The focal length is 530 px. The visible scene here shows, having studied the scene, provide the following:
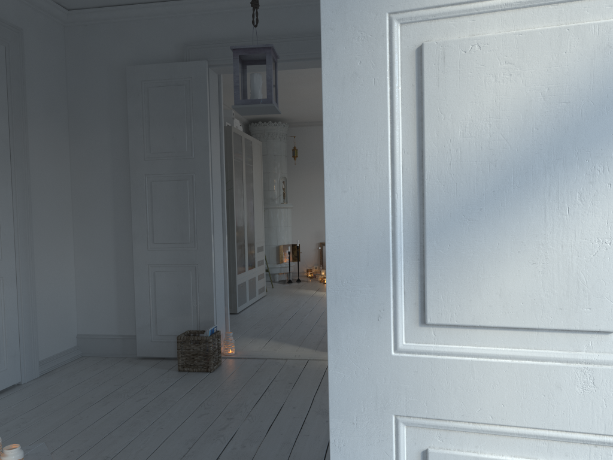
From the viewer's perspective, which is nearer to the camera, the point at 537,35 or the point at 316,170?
the point at 537,35

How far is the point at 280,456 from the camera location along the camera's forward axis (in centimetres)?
251

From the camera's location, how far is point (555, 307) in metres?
0.87

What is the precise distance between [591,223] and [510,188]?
0.13 metres

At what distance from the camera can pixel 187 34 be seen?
419cm

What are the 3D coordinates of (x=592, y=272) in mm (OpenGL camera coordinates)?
(460, -52, -852)

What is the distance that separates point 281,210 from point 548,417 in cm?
834

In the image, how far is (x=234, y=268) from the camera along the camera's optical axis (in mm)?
6150

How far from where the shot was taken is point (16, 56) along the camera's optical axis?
3.71m

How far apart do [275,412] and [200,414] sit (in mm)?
436

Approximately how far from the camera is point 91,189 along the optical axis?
439cm

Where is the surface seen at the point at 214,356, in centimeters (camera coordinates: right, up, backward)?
(-69, -88, -398)

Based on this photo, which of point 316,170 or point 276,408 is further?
point 316,170

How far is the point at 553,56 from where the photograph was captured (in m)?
0.85

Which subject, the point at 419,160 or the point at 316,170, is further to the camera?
the point at 316,170

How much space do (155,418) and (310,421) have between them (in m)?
0.89

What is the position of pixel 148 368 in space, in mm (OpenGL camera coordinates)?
(-1203, -979, -4032)

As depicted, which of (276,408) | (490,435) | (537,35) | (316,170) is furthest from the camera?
(316,170)

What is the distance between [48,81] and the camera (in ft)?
13.6

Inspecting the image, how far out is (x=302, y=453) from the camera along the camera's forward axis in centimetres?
254

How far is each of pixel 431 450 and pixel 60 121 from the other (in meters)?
4.22

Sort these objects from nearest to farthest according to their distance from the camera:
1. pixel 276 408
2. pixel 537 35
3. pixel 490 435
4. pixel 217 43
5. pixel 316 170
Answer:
pixel 537 35 → pixel 490 435 → pixel 276 408 → pixel 217 43 → pixel 316 170

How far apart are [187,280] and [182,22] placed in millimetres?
2036
